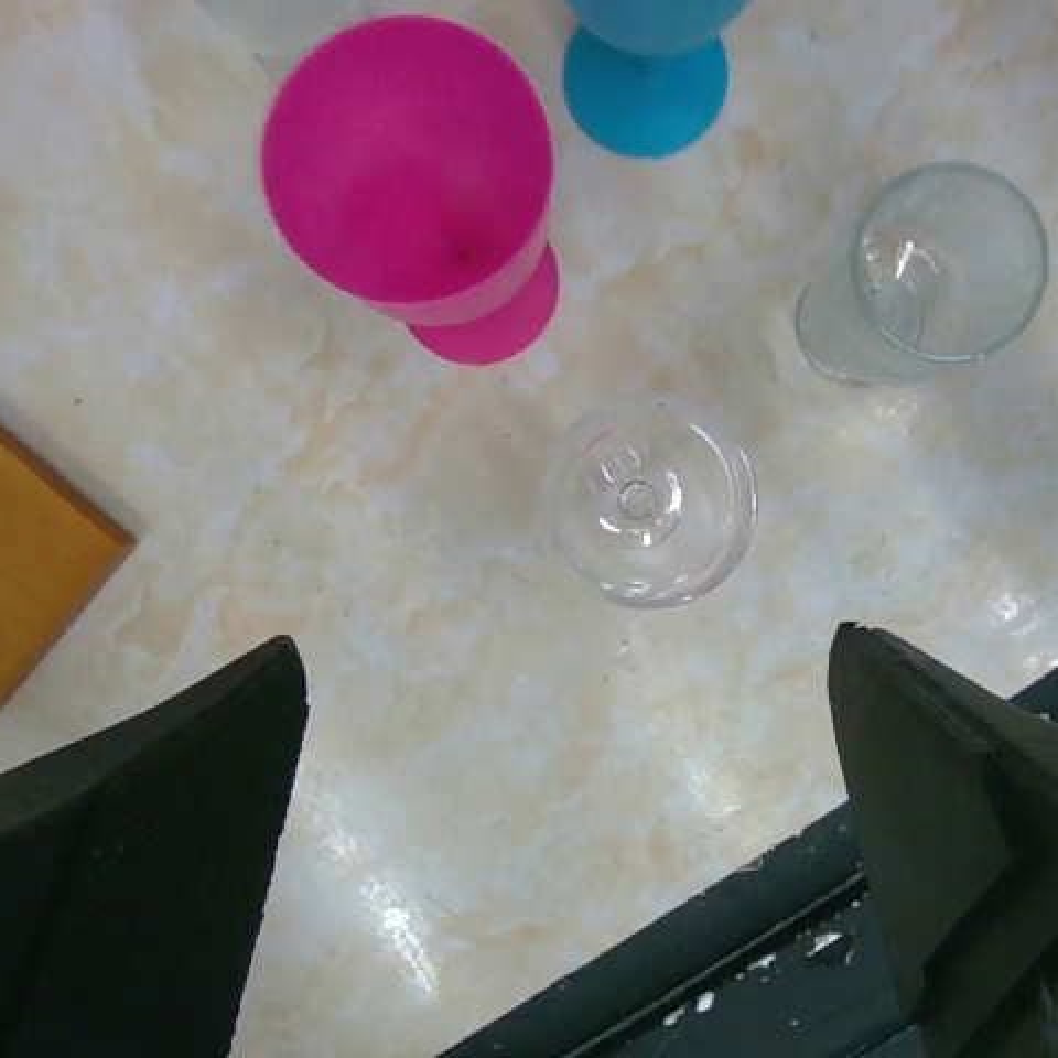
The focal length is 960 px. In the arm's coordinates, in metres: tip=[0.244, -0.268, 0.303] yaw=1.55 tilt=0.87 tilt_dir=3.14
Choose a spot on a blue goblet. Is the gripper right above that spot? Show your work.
Blue goblet: at (624, 100)
Where the gripper would land: (592, 574)
Gap right in the image ~ 0.015 m
Gap up in the image ~ 0.212 m
Image right, in the arm's axes = (cos(yaw), sin(yaw)) = (cos(1.55), sin(1.55)) = (0.021, 1.000)
Image up, in the arm's axes = (-sin(yaw), cos(yaw)) = (-1.000, 0.021)
Move = gap right * image right + gap up * image up = 0.015 * (0.021, 1.000) + 0.212 * (-1.000, 0.021) = (-0.212, 0.019) m
Goal = tip + move = (0.244, -0.268) + (-0.212, 0.019) = (0.032, -0.249) m
Distance to move = sqrt((-0.212)**2 + 0.019**2) = 0.213 m
Lined up (within 0.02 m)? 0.213 >= 0.02, so no
